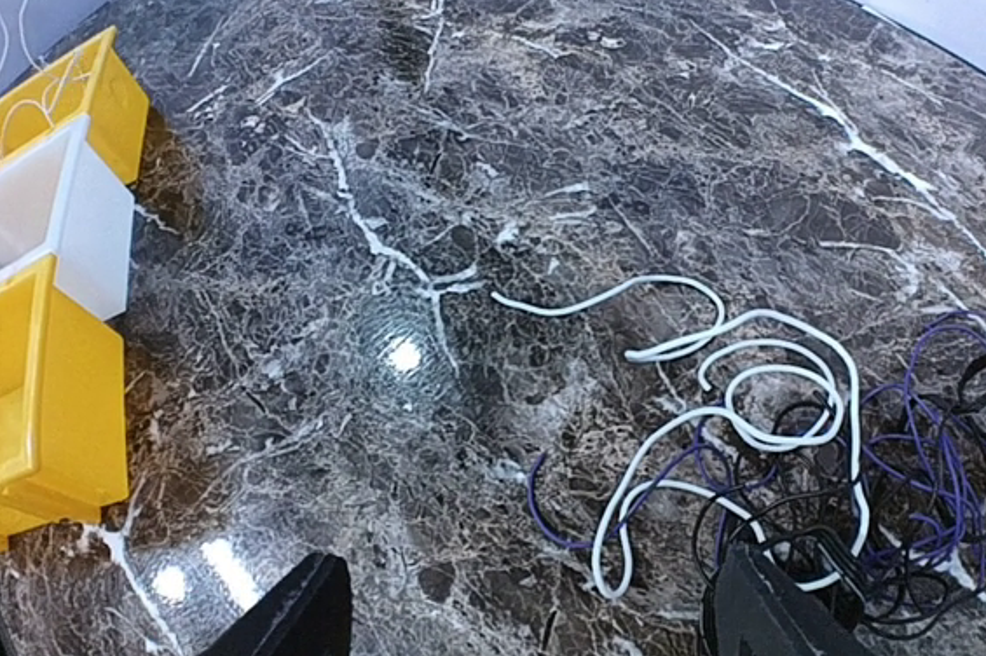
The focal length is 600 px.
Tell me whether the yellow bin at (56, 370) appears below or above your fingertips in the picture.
Above
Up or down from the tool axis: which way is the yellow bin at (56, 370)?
Down
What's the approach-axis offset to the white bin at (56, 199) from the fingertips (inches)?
Roughly 7.6 in
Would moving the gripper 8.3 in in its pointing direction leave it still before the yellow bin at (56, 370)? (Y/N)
N
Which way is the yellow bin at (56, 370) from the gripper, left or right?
Left
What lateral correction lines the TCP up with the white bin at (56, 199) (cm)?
Left by 26.9 cm
